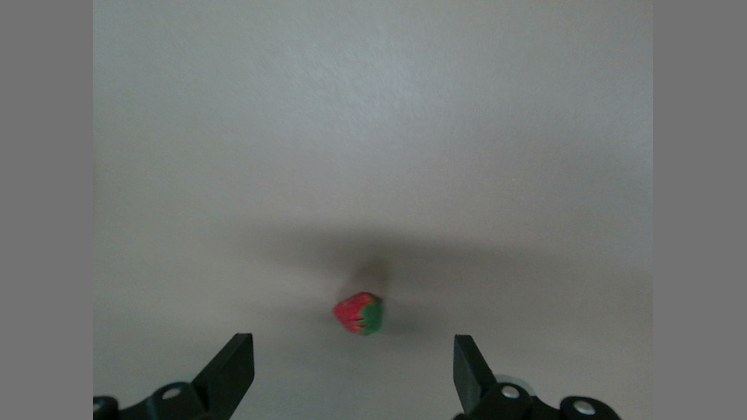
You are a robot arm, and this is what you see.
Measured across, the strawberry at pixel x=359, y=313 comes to 1.4 inches.
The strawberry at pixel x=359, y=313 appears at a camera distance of 10.1 inches.
